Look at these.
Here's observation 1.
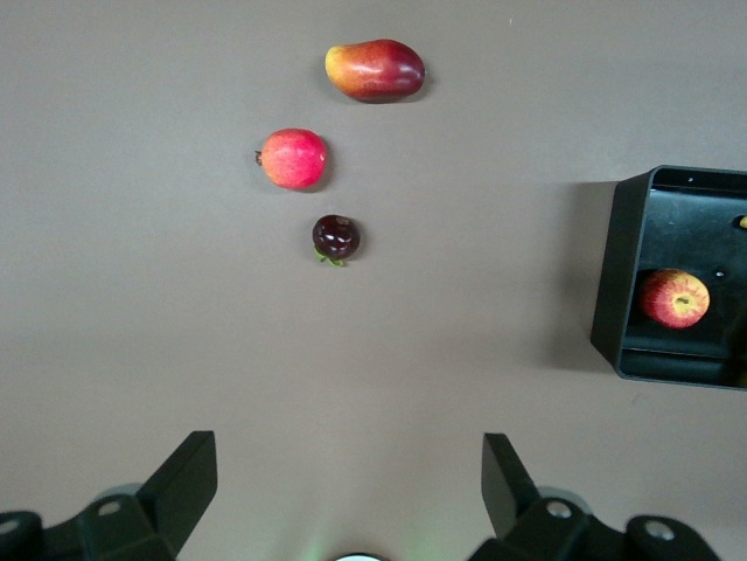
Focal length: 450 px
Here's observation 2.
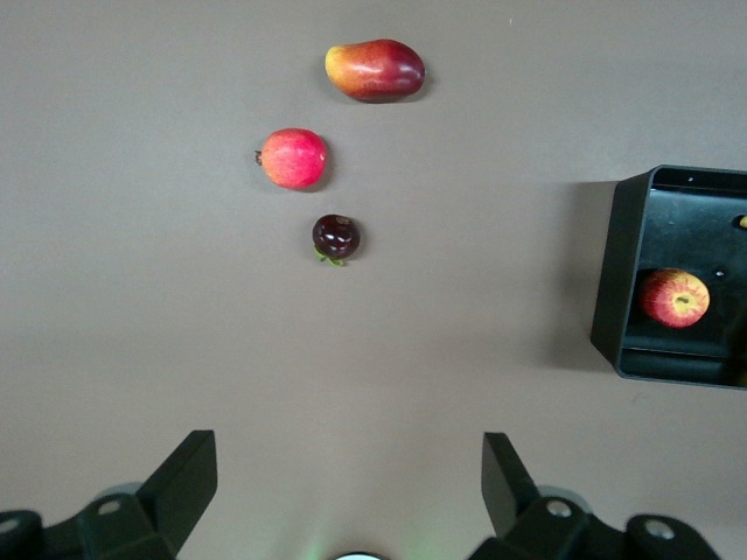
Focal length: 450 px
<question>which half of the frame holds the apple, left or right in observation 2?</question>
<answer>right</answer>
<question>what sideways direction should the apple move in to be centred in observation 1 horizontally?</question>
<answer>left</answer>
